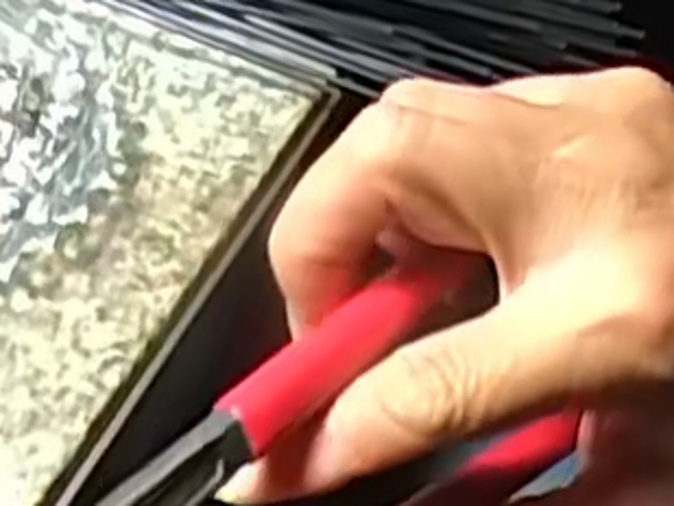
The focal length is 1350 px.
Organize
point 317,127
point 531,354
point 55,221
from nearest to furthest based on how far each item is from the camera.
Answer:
1. point 531,354
2. point 55,221
3. point 317,127

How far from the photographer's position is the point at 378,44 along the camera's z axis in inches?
19.91

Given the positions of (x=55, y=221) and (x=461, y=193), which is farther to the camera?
(x=55, y=221)

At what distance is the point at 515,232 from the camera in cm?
23.5

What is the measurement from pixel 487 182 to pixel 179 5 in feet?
1.02

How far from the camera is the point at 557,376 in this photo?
226mm

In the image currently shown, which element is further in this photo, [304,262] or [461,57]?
[461,57]

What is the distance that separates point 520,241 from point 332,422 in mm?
45

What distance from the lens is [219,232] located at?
0.46 meters

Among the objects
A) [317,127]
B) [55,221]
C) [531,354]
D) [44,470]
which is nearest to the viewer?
[531,354]

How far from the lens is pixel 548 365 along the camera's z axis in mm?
225

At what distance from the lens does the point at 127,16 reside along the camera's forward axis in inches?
20.37

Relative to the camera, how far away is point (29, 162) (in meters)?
0.45

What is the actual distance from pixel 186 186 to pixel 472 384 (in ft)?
0.85

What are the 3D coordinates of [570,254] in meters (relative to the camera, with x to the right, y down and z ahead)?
(0.041, 0.000, 0.234)

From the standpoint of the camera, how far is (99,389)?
41.3 centimetres

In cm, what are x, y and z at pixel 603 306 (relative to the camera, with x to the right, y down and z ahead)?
(4.5, 0.9, 22.8)

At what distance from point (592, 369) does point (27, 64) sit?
11.98 inches

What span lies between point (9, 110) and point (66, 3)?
6.9 centimetres

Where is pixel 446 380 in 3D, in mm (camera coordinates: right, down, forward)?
(18, 22, 227)

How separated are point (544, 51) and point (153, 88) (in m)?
0.15

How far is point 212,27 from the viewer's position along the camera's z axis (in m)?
0.52

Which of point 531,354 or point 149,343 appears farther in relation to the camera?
point 149,343
